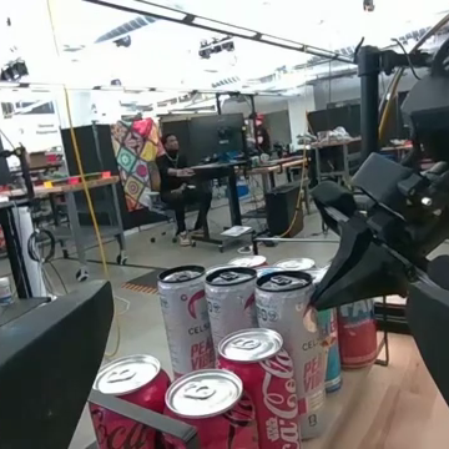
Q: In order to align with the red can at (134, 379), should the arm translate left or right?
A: left
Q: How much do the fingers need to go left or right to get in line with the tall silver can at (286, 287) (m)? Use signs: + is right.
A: 0.05
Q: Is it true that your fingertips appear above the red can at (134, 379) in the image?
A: yes
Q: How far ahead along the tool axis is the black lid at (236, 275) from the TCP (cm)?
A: 28
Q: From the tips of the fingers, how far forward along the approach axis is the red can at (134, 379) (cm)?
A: 15
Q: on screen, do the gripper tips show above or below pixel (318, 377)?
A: above
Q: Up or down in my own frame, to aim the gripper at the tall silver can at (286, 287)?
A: down
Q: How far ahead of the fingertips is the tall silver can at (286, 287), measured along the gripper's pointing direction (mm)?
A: 231
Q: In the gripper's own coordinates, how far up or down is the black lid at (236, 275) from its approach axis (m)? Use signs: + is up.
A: -0.13
